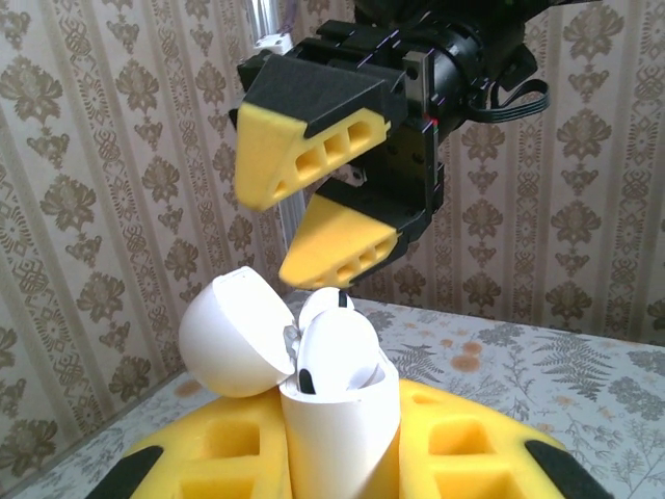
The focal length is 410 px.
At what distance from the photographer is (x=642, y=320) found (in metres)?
0.624

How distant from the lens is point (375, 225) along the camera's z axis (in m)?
0.215

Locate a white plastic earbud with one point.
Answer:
(339,348)

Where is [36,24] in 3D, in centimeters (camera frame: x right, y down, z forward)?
(-35.3, -26.6, 47.4)

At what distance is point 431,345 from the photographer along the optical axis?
0.636 metres

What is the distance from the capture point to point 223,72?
717 mm

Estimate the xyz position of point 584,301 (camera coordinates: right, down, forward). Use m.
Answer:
(0.408, 0.085, 0.659)

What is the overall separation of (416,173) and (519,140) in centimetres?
50.5

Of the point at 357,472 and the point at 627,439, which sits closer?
the point at 357,472

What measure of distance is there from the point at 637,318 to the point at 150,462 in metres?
0.761

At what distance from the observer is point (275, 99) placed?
154 mm

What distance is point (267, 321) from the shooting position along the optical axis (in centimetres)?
7.1

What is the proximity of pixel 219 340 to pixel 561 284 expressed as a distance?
722mm

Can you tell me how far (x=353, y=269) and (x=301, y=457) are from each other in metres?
0.154

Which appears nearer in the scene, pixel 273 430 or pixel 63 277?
pixel 273 430

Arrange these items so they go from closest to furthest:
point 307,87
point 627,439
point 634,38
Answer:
point 307,87 < point 627,439 < point 634,38

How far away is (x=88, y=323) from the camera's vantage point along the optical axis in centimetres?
55.1

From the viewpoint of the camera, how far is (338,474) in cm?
6.2
